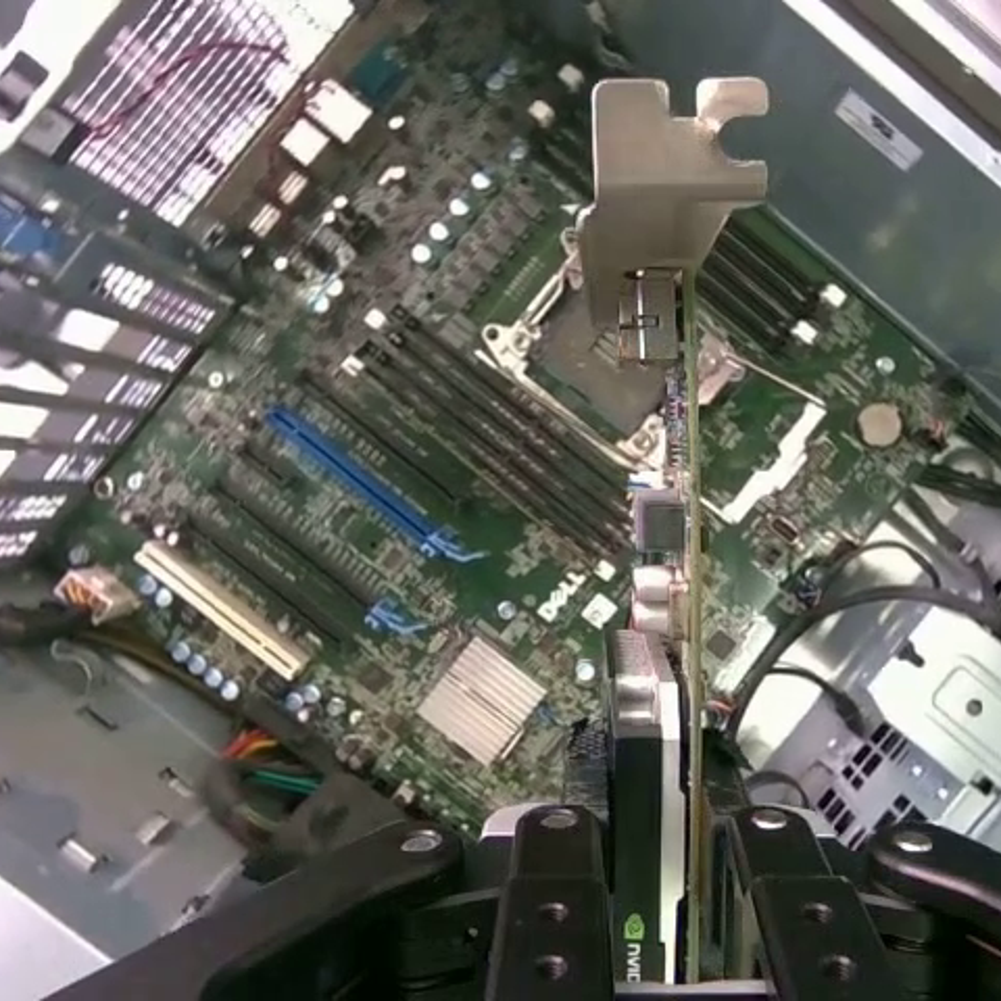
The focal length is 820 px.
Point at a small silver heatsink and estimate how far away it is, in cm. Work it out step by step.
Position in the image: (482, 703)
Edges: (452, 743), (512, 663)
Size in pixels = sqrt((512 - 452)^2 + (743 - 663)^2) = 100 px
Physical size ≈ 4.5 cm
Depth = focal length * physical size / size in pixels = 820 * 4.5 / 100 = 36.9 cm
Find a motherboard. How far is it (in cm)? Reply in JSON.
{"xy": [361, 522], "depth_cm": 36.8}
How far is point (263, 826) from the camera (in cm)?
30.1
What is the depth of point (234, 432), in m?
0.365
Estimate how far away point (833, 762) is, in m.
0.392
